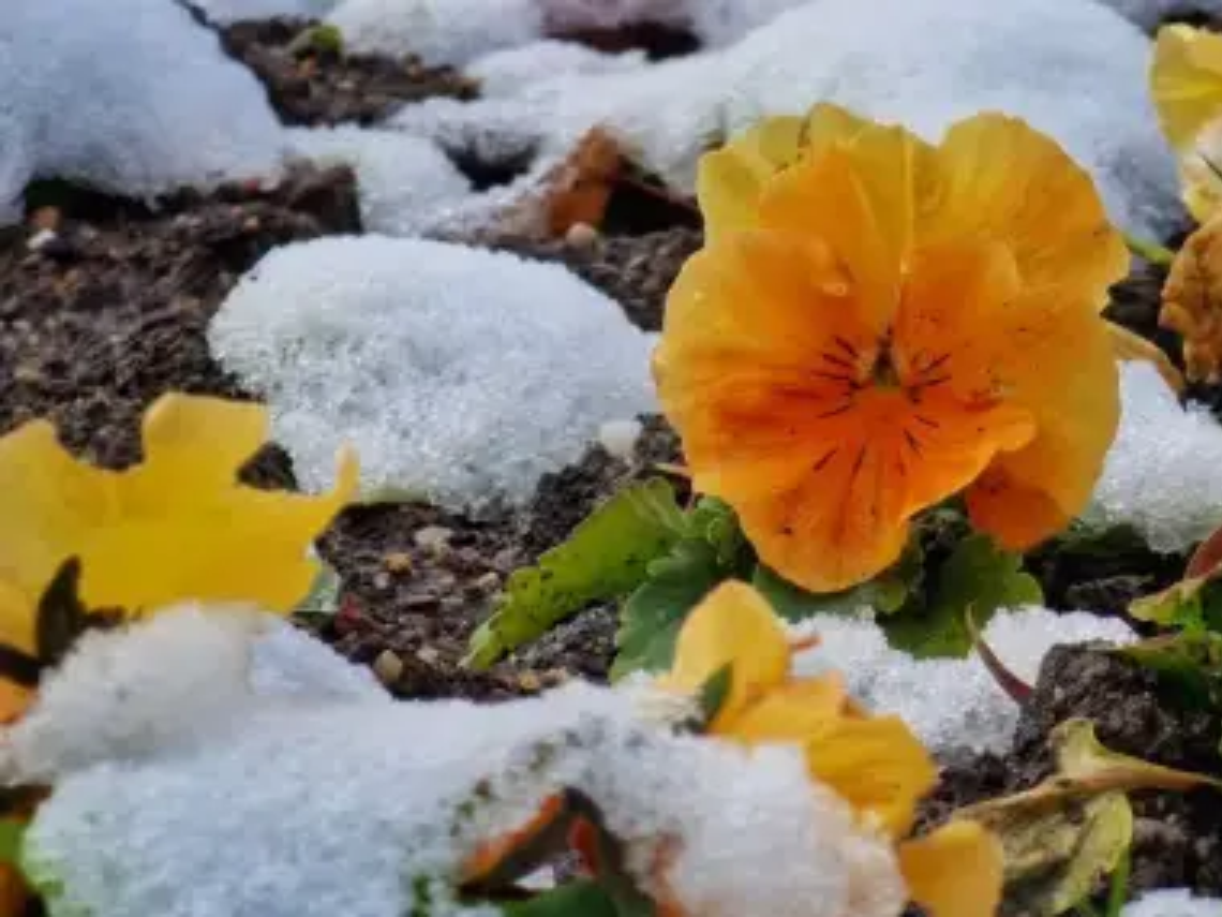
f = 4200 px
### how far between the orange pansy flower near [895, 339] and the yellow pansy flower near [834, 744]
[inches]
5.6

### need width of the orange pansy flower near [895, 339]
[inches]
2.6

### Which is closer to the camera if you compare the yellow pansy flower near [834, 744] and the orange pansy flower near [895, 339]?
yellow pansy flower

